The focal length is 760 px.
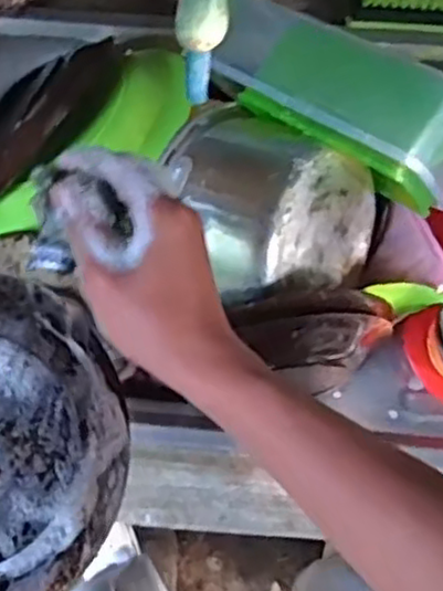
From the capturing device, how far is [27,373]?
0.41 meters

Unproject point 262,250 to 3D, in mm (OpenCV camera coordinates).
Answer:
(28, -33, 541)

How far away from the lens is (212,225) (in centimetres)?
56.3

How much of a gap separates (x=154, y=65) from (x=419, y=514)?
1.312 ft

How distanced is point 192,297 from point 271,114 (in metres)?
0.23

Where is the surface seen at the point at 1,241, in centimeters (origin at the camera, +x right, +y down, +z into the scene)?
(-17.8, -4.4, 60.3)

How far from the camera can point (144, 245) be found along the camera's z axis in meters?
0.40

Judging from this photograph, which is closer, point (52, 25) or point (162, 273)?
point (162, 273)

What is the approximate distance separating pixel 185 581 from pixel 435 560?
1.15 meters

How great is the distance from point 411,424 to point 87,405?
34.4 centimetres

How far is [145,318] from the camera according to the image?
1.316ft

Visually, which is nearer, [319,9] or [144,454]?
[144,454]

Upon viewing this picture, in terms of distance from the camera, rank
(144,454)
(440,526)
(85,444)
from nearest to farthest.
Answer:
(440,526) < (85,444) < (144,454)

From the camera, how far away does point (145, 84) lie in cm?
60.2

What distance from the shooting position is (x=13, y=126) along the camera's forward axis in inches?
24.66

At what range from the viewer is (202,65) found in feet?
1.48

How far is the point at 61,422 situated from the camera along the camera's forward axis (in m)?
0.41

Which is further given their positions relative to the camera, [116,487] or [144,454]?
[144,454]

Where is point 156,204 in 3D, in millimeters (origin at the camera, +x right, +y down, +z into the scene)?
(-35, -49, 404)

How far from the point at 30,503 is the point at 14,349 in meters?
0.08

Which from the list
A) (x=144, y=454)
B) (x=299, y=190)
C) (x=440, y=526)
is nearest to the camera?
(x=440, y=526)

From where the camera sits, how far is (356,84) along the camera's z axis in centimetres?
56.4

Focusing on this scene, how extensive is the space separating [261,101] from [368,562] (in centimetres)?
34.4
